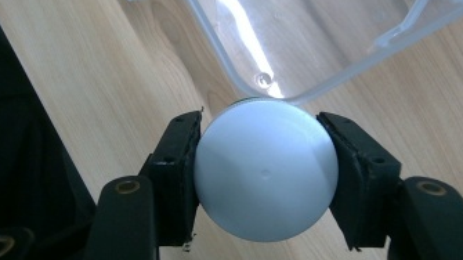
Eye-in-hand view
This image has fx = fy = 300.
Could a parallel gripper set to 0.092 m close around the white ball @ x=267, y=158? Yep
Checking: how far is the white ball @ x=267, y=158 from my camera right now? I'd say 0.079 m.
